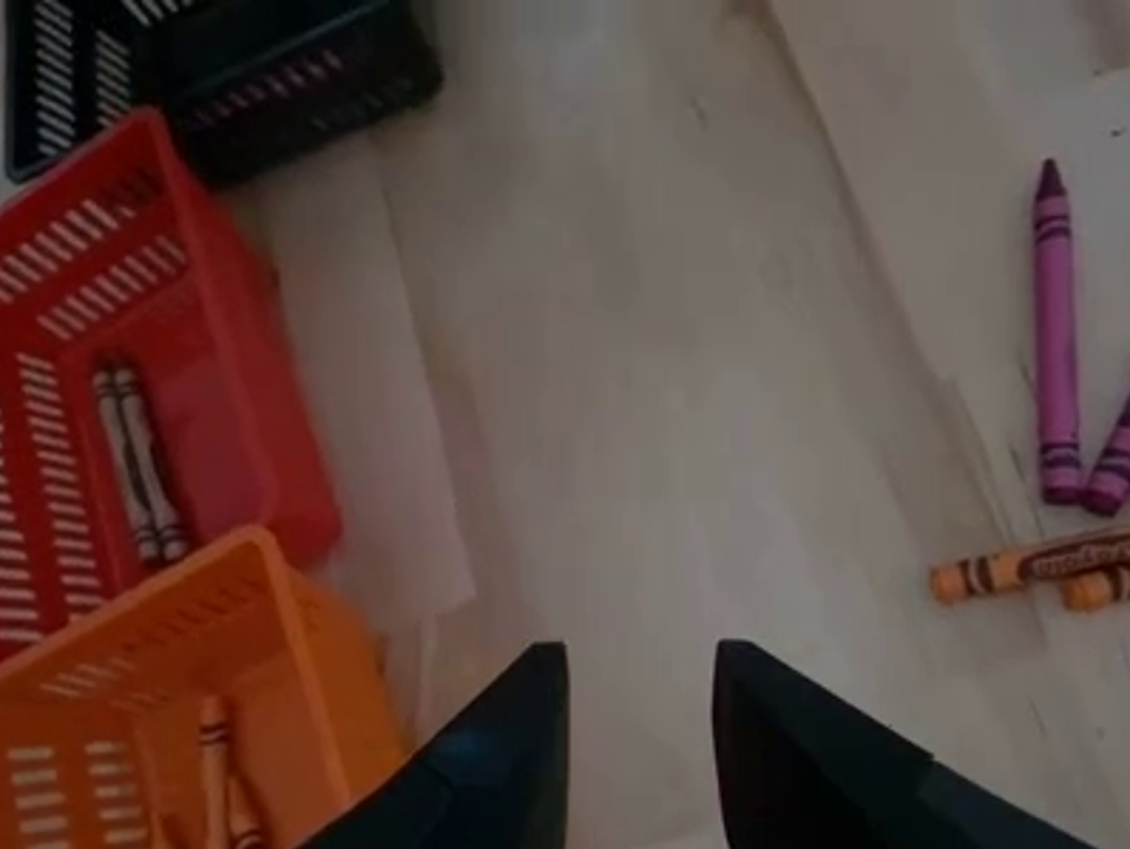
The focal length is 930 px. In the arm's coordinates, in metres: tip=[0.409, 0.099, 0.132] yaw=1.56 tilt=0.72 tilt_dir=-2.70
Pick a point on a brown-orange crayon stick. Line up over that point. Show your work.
Brown-orange crayon stick: pixel (980, 577)
Where the gripper would land: (790, 731)
Offset right in the image ≈ 0.049 m
Offset up in the image ≈ 0.036 m
Image right, in the arm's axes = (cos(yaw), sin(yaw)) = (cos(1.56), sin(1.56)) = (0.011, 1.000)
Image up, in the arm's axes = (-sin(yaw), cos(yaw)) = (-1.000, 0.011)
Move = offset right · image right + offset up · image up = 0.049 · (0.011, 1.000) + 0.036 · (-1.000, 0.011) = (-0.035, 0.049) m
Goal = tip + move = (0.409, 0.099) + (-0.035, 0.049) = (0.374, 0.148) m
Distance to move = √((-0.035)² + 0.049²) = 0.060 m
Lined up already (within 0.02 m)? 0.060 ≥ 0.02, so no
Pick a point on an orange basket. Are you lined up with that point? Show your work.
Orange basket: pixel (78, 719)
Where the gripper would land: (790, 731)
Offset right in the image ≈ -0.205 m
Offset up in the image ≈ 0.004 m
Image right, in the arm's axes = (cos(yaw), sin(yaw)) = (cos(1.56), sin(1.56)) = (0.011, 1.000)
Image up, in the arm's axes = (-sin(yaw), cos(yaw)) = (-1.000, 0.011)
Move = offset right · image right + offset up · image up = -0.205 · (0.011, 1.000) + 0.004 · (-1.000, 0.011) = (-0.006, -0.205) m
Goal = tip + move = (0.409, 0.099) + (-0.006, -0.205) = (0.403, -0.106) m
Distance to move = √((-0.006)² + (-0.205)²) = 0.205 m
Lined up (within 0.02 m)? 0.205 ≥ 0.02, so no
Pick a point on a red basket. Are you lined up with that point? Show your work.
Red basket: pixel (109, 271)
Where the gripper would land: (790, 731)
Offset right in the image ≈ -0.220 m
Offset up in the image ≈ 0.159 m
Image right, in the arm's axes = (cos(yaw), sin(yaw)) = (cos(1.56), sin(1.56)) = (0.011, 1.000)
Image up, in the arm's axes = (-sin(yaw), cos(yaw)) = (-1.000, 0.011)
Move = offset right · image right + offset up · image up = -0.220 · (0.011, 1.000) + 0.159 · (-1.000, 0.011) = (-0.161, -0.218) m
Goal = tip + move = (0.409, 0.099) + (-0.161, -0.218) = (0.248, -0.119) m
Distance to move = √((-0.161)² + (-0.218)²) = 0.271 m
Lined up (within 0.02 m)? 0.271 ≥ 0.02, so no
